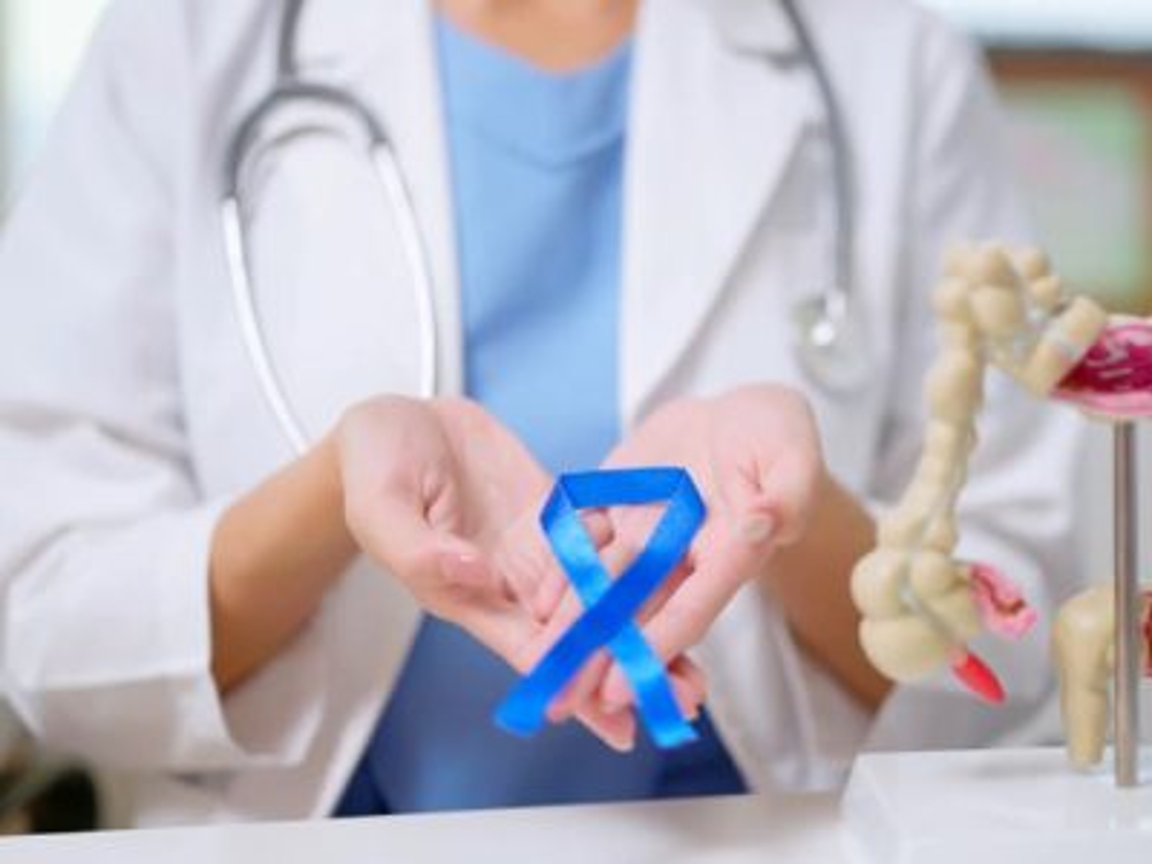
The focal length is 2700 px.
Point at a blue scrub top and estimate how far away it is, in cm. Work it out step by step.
Pixel: (545, 401)
Edges: (511, 804), (540, 73)
Span in pixels = √((540 − 511)² + (804 − 73)²) = 732 px
True span ≈ 33.4 cm
Distance = focal length × true span ÷ span in pixels = 2700 × 33.4 ÷ 732 = 123.2 cm
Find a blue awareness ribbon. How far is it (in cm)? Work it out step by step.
Pixel: (612, 597)
Edges: (534, 732), (637, 470)
Span in pixels = √((637 − 534)² + (732 − 470)²) = 282 px
True span ≈ 9.5 cm
Distance = focal length × true span ÷ span in pixels = 2700 × 9.5 ÷ 282 = 91.0 cm
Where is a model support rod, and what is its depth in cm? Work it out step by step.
Pixel: (1127, 614)
Edges: (1127, 421), (1127, 787)
Span in pixels = 787 − 421 = 366 px
True span ≈ 12.6 cm
Distance = focal length × true span ÷ span in pixels = 2700 × 12.6 ÷ 366 = 93.0 cm
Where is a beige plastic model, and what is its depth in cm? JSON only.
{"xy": [1032, 355], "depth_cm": 86.6}
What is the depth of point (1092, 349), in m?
0.879
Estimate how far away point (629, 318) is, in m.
1.229
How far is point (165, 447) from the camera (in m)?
1.241
